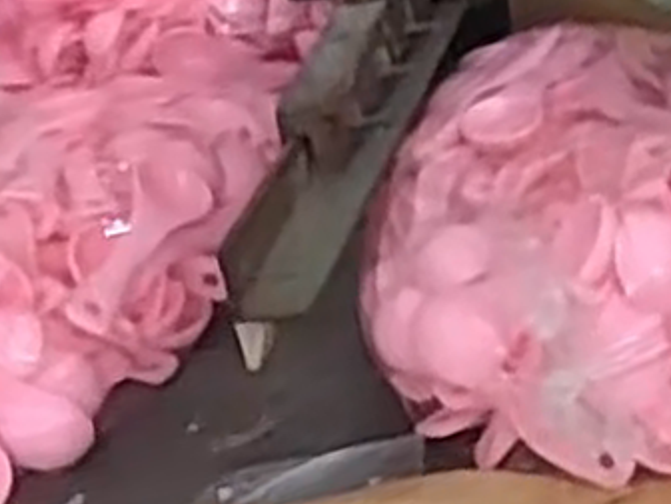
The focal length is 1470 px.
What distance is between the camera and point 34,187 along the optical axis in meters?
0.655

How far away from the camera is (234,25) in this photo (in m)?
0.856

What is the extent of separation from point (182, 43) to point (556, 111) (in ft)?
0.979

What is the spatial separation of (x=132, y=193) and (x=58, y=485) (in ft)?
0.436

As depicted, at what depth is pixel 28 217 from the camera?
2.114 ft

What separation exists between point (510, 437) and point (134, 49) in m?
0.416

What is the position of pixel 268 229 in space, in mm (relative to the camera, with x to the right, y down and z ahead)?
(-24, -9, 566)

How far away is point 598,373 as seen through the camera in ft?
1.672

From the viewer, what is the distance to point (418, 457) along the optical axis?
1.806 feet

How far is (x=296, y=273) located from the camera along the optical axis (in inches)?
22.20

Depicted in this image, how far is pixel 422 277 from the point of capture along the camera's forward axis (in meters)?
0.546

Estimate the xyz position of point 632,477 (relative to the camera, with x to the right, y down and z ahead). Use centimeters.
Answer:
(10.6, 8.1, 51.9)

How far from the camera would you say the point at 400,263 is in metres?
0.562

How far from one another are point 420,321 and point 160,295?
0.154 m

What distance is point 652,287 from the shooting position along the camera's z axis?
50.5cm

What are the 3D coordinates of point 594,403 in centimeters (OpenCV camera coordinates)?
(9.0, 5.3, 51.1)
